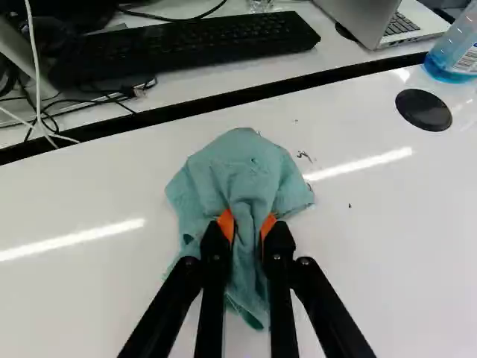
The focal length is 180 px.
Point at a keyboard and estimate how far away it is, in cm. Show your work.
Pixel: (150, 50)
Edges: (55, 63), (310, 27)
Apparent size = √((310 - 55)² + (63 - 27)²) = 258 px
Real size ≈ 43.5 cm
Distance from the camera = focal length × real size / apparent size = 180 × 43.5 / 258 = 30.3 cm
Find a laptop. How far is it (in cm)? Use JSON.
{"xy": [381, 24], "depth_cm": 27.9}
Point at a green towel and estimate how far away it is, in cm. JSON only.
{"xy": [242, 173], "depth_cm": 15.2}
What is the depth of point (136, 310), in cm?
17.6
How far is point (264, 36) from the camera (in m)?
0.30
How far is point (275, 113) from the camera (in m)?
0.28
